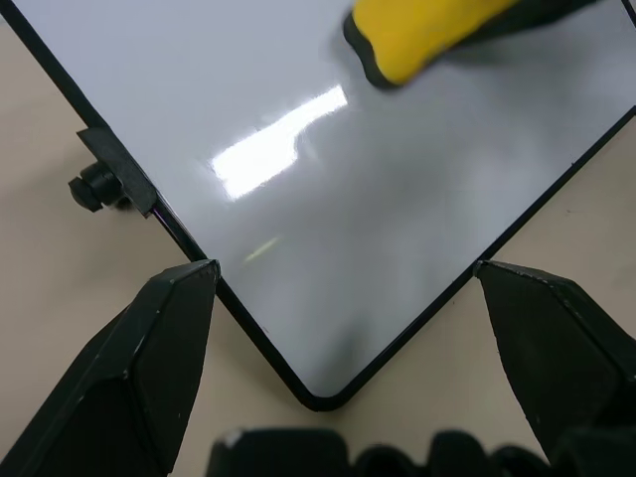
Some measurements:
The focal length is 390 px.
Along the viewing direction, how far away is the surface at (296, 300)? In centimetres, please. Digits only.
13.2

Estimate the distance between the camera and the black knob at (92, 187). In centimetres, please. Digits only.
11.6

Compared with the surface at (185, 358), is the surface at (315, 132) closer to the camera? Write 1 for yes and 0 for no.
0

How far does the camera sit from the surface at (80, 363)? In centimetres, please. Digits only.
6.1

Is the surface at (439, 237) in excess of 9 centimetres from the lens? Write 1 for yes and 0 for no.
1

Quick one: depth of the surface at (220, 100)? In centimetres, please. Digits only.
13.3

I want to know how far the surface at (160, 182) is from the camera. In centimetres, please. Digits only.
12.5

